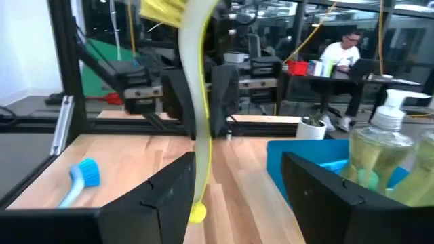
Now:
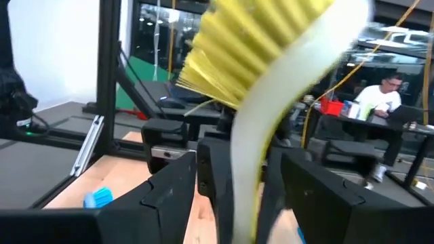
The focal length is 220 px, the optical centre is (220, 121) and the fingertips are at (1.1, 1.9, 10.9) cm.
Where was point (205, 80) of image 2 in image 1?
[158, 10]
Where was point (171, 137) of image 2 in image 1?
[138, 82]
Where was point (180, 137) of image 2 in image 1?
[145, 80]
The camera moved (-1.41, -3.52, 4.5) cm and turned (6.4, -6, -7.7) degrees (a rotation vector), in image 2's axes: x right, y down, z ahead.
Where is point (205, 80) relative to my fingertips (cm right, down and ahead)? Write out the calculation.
In image 1: (158, 10)
Lens distortion: small
Corrected for the turn = (158, 10) rotated by (-6.4, 6, 7.7) degrees = (197, 36)
Disparity in y = 36 - 80 = -44 px
Pixels from centre = 36 - 121 = -85 px
Depth = (focal length * move down - pixels from centre * move ahead) / disparity = (220 * (-3.52) - (-85) * 4.5) / (-44) = (-774.4 - (-382.5)) / (-44) = -391.9 / (-44) = 8.9 cm
Right of the camera = (x - centre x) * depth / focal length = (205 - 220) * 8.9 / 220 = -0.6 cm
Down from the camera = (y - centre y) * depth / focal length = (80 - 121) * 8.9 / 220 = -1.7 cm
Offset = (right, down, depth) - fingertips = (-0.6, -1.7, 8.9) - (1.1, 1.9, 10.9) = (-1.7, -3.6, -2.0) cm
Would the fingertips close on that exact spot? no
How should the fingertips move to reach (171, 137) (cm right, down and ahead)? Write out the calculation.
In image 1: (138, 82)
Lens distortion: small
Corrected for the turn = (138, 82) rotated by (-6.4, 6, 7.7) degrees = (168, 99)
Disparity in y = 99 - 137 = -38 px
Pixels from centre = 99 - 121 = -22 px
Depth = (focal length * move down - pixels from centre * move ahead) / disparity = (220 * (-3.52) - (-22) * 4.5) / (-38) = (-774.4 - (-99)) / (-38) = -675.4 / (-38) = 17.8 cm
Right of the camera = (x - centre x) * depth / focal length = (171 - 220) * 17.8 / 220 = -4.0 cm
Down from the camera = (y - centre y) * depth / focal length = (137 - 121) * 17.8 / 220 = 1.3 cm
Offset = (right, down, depth) - fingertips = (-4.0, 1.3, 17.8) - (1.1, 1.9, 10.9) = (-5.1, -0.6, 6.9) cm
Would the fingertips close on that exact spot? no
